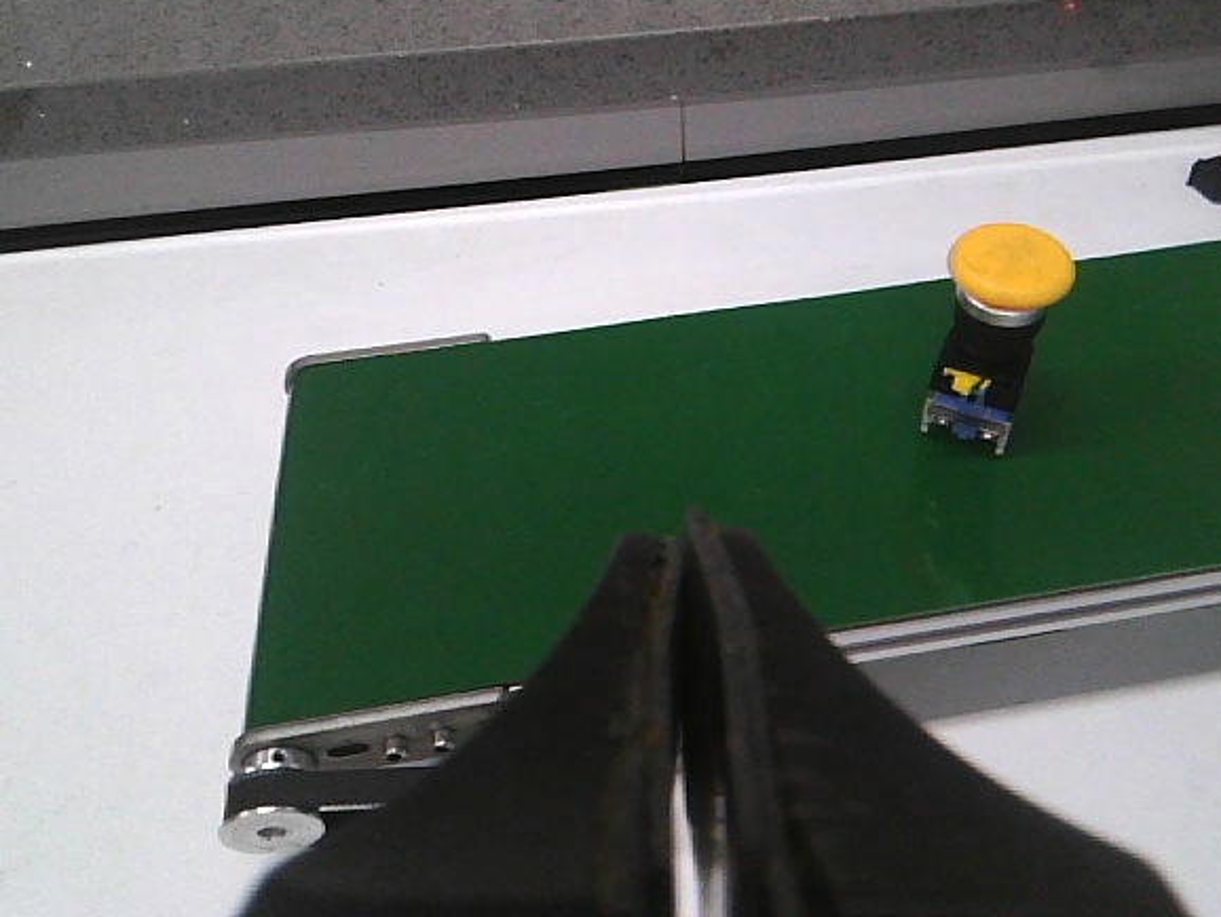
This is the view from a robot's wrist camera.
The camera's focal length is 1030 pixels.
What's the camera depth reading for the yellow button? I need it in inches. Tell me briefly.
Answer: Somewhere near 12.2 inches.
Any idea how wide the yellow button is? I need it in inches. Tell me briefly.
Answer: Looks like 1.4 inches.
